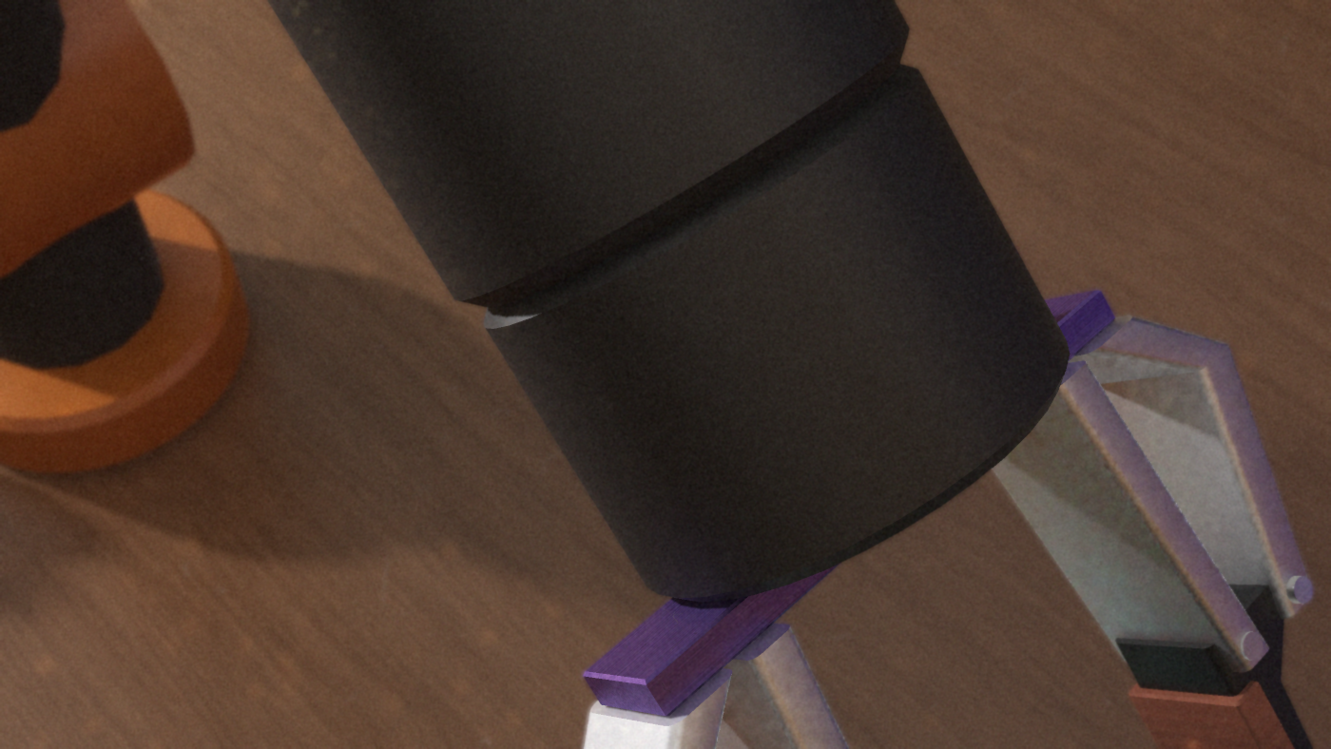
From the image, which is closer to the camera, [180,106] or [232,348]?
[180,106]

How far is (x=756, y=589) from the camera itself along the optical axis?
0.219 metres

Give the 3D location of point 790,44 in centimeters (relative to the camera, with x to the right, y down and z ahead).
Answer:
(1.5, -4.0, 20.1)

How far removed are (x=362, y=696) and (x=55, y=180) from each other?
0.680 ft

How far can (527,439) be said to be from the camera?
0.656 m

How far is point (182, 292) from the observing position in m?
0.660

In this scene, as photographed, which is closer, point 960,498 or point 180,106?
point 180,106

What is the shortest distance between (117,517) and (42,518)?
29 mm

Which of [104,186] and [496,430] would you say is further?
[496,430]

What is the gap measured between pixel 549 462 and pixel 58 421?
7.32 inches

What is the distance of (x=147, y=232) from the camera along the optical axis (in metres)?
0.656

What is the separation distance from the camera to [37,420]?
62.5 centimetres

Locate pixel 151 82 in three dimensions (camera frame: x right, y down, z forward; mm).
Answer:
(-176, -100, 568)

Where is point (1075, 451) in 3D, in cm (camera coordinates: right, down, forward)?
(6.3, 1.2, 25.5)

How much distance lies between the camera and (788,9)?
201mm

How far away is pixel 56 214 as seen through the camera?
0.570m

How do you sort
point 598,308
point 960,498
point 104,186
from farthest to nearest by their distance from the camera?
point 960,498 > point 104,186 > point 598,308

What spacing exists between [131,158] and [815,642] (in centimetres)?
29.6

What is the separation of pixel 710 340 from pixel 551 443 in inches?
17.85

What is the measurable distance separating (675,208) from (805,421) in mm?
31

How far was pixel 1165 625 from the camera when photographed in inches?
10.60

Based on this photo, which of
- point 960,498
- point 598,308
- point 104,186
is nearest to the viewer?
point 598,308

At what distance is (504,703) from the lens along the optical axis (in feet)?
1.928
